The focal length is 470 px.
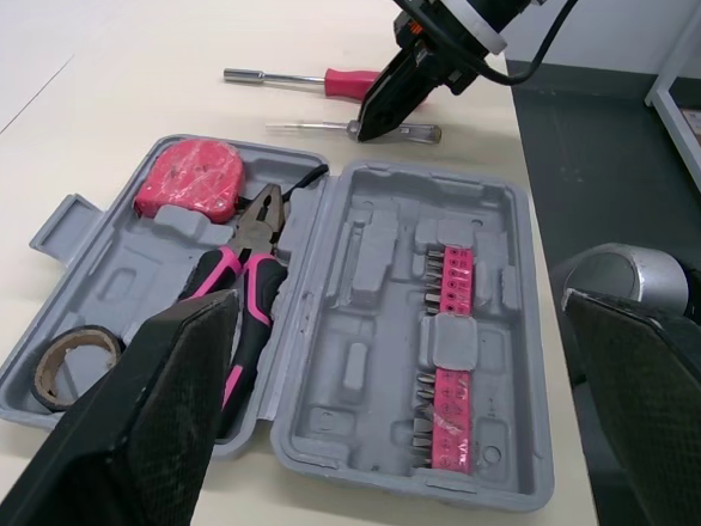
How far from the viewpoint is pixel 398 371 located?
234 mm

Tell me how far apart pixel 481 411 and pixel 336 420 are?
2.72 inches

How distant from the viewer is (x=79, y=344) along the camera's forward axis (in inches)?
9.12

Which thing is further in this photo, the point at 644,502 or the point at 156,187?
the point at 156,187

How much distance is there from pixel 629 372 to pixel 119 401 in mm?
78

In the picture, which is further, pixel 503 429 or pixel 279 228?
pixel 279 228

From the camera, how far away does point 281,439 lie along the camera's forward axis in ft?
0.64

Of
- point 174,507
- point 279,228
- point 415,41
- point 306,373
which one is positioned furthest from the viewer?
point 415,41

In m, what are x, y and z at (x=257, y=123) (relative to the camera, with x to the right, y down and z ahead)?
(-0.072, -0.109, 0.369)

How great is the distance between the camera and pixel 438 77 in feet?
1.02

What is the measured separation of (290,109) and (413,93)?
0.11 meters

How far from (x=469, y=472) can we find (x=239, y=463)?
0.10 meters

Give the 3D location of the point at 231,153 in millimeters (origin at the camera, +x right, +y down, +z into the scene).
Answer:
(-75, -69, 301)

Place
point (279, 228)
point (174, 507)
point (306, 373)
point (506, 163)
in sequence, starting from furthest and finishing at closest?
point (506, 163), point (279, 228), point (306, 373), point (174, 507)

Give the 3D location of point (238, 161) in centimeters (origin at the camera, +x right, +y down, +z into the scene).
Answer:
(-7.0, -6.4, 30.0)

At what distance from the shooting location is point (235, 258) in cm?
25.7

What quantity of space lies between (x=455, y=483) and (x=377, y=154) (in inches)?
9.15

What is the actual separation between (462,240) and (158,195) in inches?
7.13

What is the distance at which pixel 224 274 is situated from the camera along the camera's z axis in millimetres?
252

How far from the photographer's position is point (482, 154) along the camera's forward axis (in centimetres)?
35.1

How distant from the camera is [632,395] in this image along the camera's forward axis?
2.99 inches

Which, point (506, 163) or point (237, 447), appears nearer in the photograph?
point (237, 447)

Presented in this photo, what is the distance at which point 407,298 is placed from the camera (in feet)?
0.85
